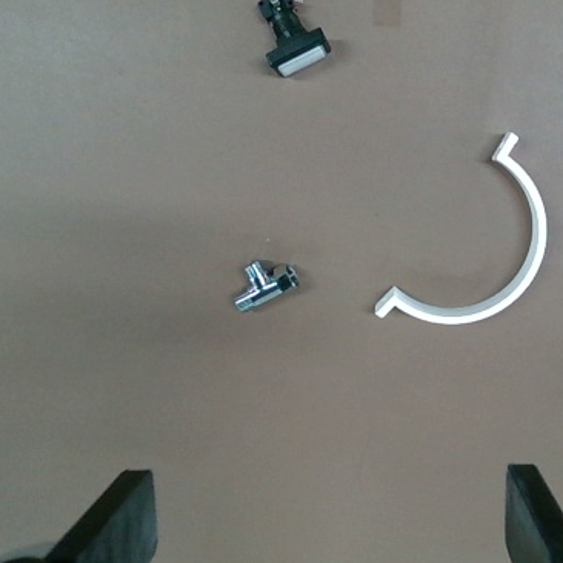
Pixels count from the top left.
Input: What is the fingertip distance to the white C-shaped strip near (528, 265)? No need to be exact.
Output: approx. 0.38 metres
